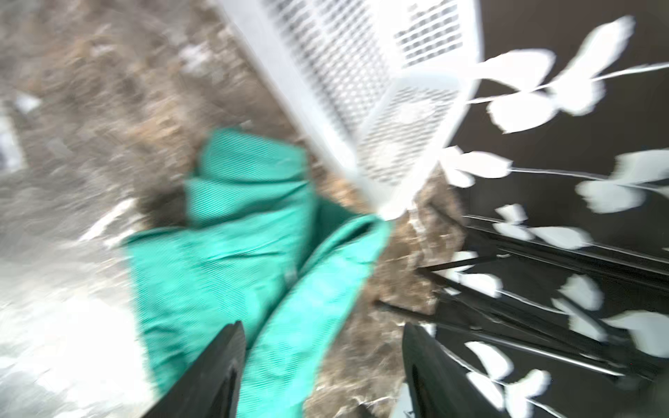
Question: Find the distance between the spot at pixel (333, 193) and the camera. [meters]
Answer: It's roughly 0.326 m from the lens.

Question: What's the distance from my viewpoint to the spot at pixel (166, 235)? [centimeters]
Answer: About 16.3 cm from the camera.

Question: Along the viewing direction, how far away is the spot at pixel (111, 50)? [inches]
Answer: Around 6.7 in.

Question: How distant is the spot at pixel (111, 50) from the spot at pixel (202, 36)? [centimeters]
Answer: ~6.6 cm

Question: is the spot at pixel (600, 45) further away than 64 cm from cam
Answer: Nope

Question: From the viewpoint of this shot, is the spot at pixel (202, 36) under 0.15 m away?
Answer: Nope

